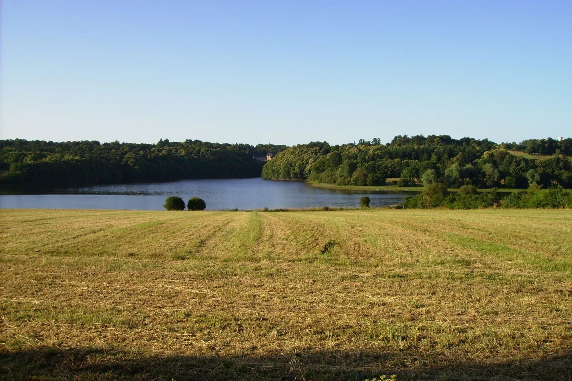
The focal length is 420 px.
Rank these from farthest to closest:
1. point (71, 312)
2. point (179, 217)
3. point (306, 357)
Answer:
point (179, 217)
point (71, 312)
point (306, 357)

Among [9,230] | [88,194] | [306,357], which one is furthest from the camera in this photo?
[88,194]

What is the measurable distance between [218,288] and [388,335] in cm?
344

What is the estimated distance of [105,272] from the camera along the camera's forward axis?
29.3 ft

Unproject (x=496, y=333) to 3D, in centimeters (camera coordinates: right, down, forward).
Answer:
(273, 186, 543)

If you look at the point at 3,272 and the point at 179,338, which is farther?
the point at 3,272

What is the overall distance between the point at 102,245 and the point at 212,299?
22.7ft

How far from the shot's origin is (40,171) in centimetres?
7431

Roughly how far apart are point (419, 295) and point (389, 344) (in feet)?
7.95

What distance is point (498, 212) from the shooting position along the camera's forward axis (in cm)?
2748

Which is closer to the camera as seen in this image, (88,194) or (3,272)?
(3,272)

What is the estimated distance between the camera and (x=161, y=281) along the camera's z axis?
26.8 ft

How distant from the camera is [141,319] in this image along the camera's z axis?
5.94m

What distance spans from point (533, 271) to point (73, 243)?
40.2 feet

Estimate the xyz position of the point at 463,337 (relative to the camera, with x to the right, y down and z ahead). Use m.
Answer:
(2.25, 1.86, 5.31)

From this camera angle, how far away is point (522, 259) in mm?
10156

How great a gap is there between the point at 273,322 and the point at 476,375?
263 centimetres

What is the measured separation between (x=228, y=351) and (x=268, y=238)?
892 centimetres

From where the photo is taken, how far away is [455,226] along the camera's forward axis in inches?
639

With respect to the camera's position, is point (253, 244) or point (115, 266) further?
point (253, 244)

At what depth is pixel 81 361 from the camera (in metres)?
4.62

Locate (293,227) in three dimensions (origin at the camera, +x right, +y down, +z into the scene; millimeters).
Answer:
(306, 1475, 16750)

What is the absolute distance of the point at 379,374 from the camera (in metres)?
4.31
